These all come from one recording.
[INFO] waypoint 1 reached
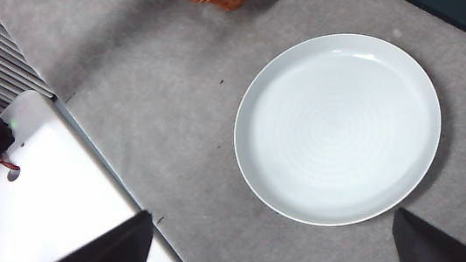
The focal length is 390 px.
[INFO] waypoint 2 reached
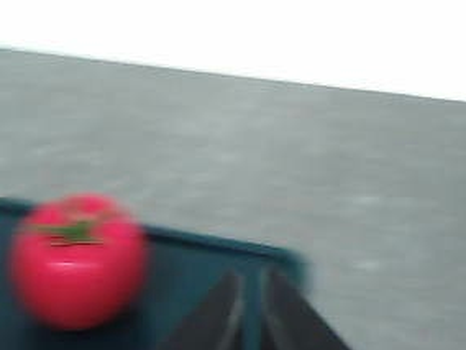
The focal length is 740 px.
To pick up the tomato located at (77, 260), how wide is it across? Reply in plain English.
Close to 8.3 cm.
